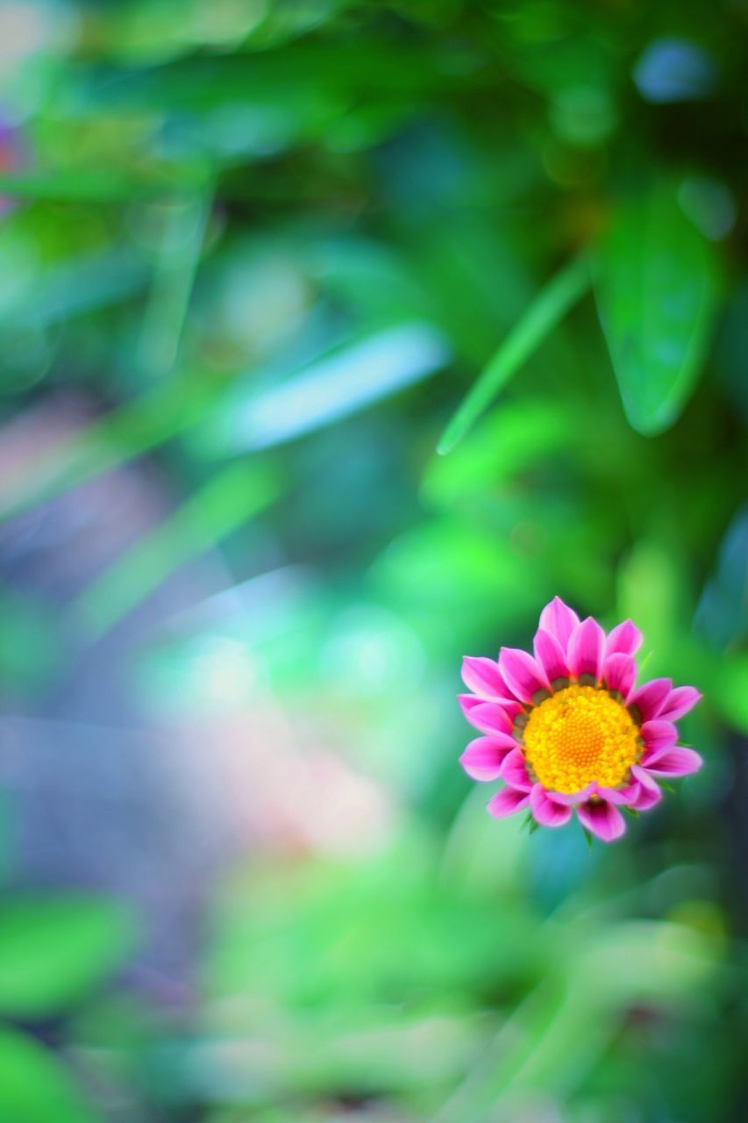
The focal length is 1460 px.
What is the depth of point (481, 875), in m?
0.467
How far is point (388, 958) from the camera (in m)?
0.472
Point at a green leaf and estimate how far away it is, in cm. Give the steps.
Location: (655, 305)
Edge pixels: (655, 189), (657, 432)
Apparent span = sqrt((657 - 655)^2 + (432 - 189)^2) = 243 px
True span ≈ 5.5 cm
Distance = focal length * true span / apparent span = 1460 * 5.5 / 243 = 33.0 cm
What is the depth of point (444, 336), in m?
0.402
